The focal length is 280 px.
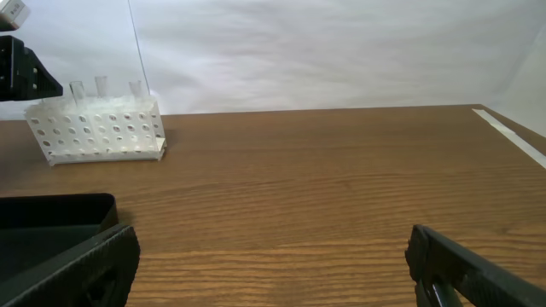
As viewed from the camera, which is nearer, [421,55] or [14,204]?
[14,204]

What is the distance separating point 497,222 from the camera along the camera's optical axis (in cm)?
34.1

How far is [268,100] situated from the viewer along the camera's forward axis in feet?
2.022

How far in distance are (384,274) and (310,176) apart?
175 millimetres

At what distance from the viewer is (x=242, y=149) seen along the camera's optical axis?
488 mm

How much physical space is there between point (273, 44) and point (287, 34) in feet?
0.108

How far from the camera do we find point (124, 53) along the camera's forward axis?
1.768ft

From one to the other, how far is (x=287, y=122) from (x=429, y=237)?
50.5 cm

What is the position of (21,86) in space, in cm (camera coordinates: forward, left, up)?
(33.1, 30.2, 8.4)

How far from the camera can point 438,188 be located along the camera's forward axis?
15.59 inches

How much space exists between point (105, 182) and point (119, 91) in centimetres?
25.7

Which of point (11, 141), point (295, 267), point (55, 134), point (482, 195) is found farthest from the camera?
point (11, 141)

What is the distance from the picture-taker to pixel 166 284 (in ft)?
0.884

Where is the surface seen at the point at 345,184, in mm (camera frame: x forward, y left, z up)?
(405, -104, -41)

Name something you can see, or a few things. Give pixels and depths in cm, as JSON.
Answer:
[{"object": "tray", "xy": [51, 212], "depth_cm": 31.6}, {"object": "rack", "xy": [97, 129], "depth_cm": 41.8}]

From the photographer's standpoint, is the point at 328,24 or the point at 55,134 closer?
the point at 55,134

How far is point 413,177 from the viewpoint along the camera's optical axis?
0.419 meters

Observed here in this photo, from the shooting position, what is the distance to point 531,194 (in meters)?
0.387
